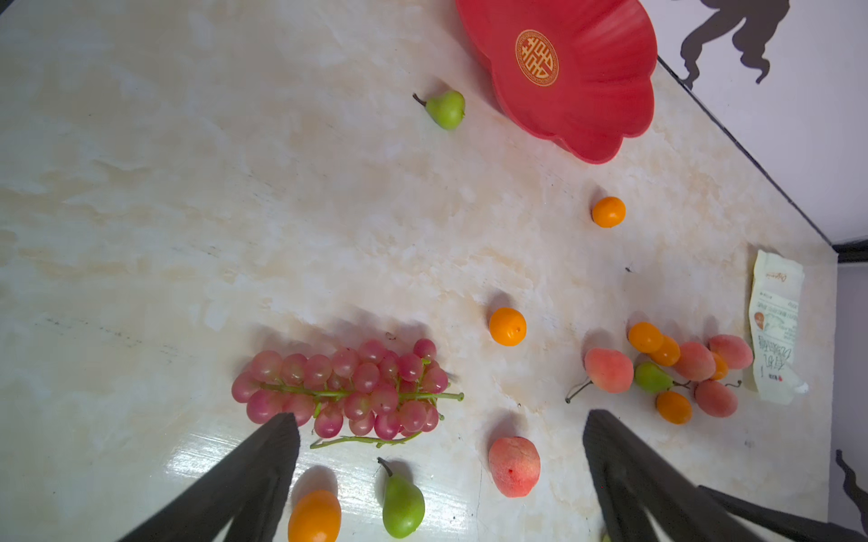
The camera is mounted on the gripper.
Operator: Which one's nearer, the red fruit bowl at [568, 55] or the peach at [513, 458]?
Robot: the peach
Operator: dist the peach at [513, 458] to the red fruit bowl at [568, 55]?
Robot: roughly 406 millimetres
Operator: Depth reading at the orange ball at [507, 326]?
Robot: roughly 261 millimetres
Operator: How wide is the peach at [513, 458] from the gripper's point of view?
Robot: roughly 41 millimetres
Operator: How far is the green fruit at [405, 501] from the orange ball at [507, 326]?
Robot: roughly 144 millimetres
Operator: Tell me if the orange ball at [507, 326] is wider than 70 millimetres. Answer yes or no.
Robot: no
